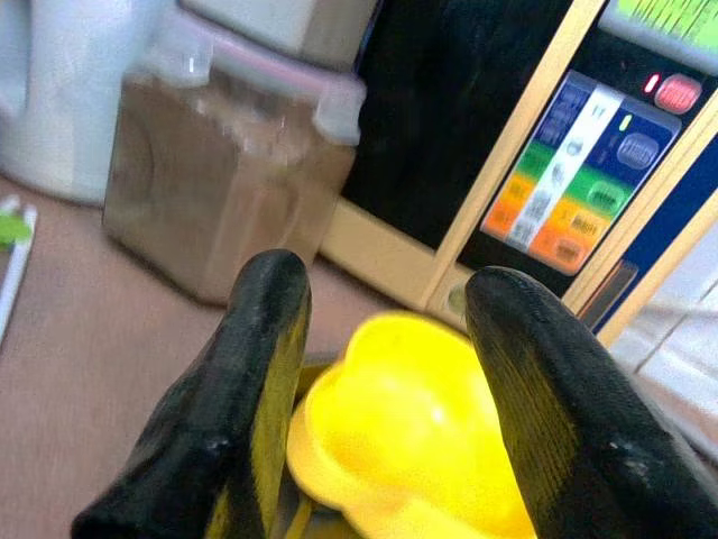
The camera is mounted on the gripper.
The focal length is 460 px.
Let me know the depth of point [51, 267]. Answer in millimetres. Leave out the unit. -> 252
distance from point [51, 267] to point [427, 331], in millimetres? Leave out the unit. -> 211
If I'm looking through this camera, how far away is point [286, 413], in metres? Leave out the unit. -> 0.074
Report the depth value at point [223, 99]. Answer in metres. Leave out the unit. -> 0.225
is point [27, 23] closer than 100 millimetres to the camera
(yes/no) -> no
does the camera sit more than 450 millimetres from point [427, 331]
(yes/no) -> no
